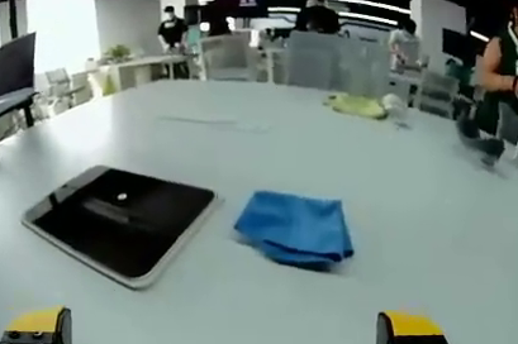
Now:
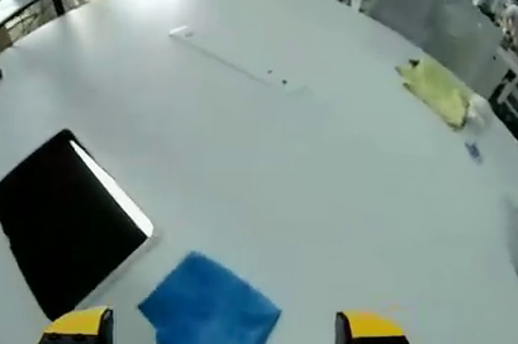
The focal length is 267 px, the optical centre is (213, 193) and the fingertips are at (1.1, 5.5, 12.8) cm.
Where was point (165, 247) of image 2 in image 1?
[229, 204]
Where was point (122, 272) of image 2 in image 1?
[199, 226]
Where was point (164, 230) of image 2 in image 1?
[223, 196]
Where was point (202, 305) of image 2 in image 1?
[284, 213]
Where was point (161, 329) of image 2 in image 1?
[262, 239]
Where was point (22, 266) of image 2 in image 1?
[91, 255]
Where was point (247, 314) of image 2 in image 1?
[320, 209]
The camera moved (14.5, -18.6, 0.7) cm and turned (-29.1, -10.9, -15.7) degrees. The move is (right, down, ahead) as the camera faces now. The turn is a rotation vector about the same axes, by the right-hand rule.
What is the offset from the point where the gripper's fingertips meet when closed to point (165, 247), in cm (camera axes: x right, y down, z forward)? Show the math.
Same point in image 1: (229, 204)
Lens distortion: small
Corrected for the turn = (229, 204) rotated by (29.1, 10.9, 15.7) degrees = (303, 71)
Parallax in y = 71 − 247 = -176 px
Pixels from centre = 71 − 193 = -122 px
Depth = (focal length × move down − pixels from centre × move ahead) / parallax = (267 × (-18.6) − (-122) × 0.7) / (-176) = (-4966.2 − (-85.4)) / (-176) = -4880.8 / (-176) = 27.7 cm
Right of the camera ≈ -5.2 cm
Down from the camera ≈ 5.7 cm
From the fingertips = (right, down, depth) − fingertips = (-5.2, 5.7, 27.7) − (1.1, 5.5, 12.8) = (-6.3, 0.2, 14.9) cm
Is that point where the fingertips would close? no
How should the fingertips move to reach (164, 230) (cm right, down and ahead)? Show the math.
Same point in image 1: (223, 196)
Lens distortion: small
Corrected for the turn = (223, 196) rotated by (29.1, 10.9, 15.7) degrees = (300, 59)
Parallax in y = 59 − 230 = -171 px
Pixels from centre = 59 − 193 = -134 px
Depth = (focal length × move down − pixels from centre × move ahead) / parallax = (267 × (-18.6) − (-134) × 0.7) / (-171) = (-4966.2 − (-93.8)) / (-171) = -4872.4 / (-171) = 28.5 cm
Right of the camera ≈ -5.4 cm
Down from the camera ≈ 4.0 cm
From the fingertips = (right, down, depth) − fingertips = (-5.4, 4.0, 28.5) − (1.1, 5.5, 12.8) = (-6.5, -1.5, 15.7) cm
Is that point where the fingertips would close? no
